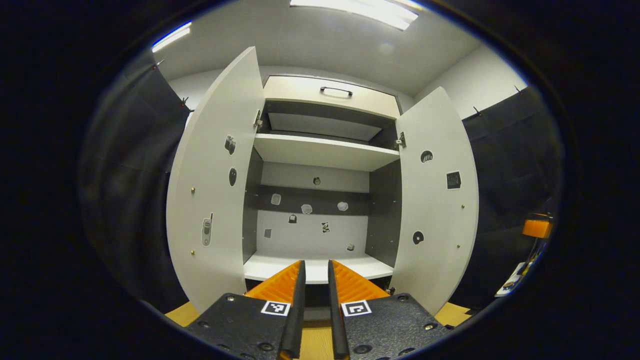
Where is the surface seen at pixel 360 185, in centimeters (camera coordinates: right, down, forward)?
(20.8, 1.5, 76.4)

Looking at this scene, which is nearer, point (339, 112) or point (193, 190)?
point (193, 190)

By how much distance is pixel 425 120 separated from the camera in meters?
0.345

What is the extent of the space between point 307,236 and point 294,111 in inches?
24.18

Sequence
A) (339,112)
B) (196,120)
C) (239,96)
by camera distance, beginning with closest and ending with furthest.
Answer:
(196,120) < (239,96) < (339,112)

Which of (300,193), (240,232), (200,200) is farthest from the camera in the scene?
(300,193)

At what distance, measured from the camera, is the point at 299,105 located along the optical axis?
500mm

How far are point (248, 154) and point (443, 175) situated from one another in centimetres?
51.0

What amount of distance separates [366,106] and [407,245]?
543 millimetres

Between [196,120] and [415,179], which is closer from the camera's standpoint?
[196,120]

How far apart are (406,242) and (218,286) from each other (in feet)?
1.644

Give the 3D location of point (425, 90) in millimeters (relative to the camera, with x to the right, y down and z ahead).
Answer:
(1471, -1428, 1469)

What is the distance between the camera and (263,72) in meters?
1.610

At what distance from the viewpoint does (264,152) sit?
0.572 metres

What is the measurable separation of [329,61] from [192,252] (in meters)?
2.401

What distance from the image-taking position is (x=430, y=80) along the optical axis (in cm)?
129.7

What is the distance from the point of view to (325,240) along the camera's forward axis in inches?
28.41

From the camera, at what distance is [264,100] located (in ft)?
1.516

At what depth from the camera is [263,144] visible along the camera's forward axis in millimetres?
486

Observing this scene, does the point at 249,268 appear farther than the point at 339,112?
No

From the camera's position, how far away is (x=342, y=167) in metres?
0.725

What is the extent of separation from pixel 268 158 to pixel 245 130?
29.5cm

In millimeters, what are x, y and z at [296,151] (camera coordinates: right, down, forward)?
(-75, -122, 546)
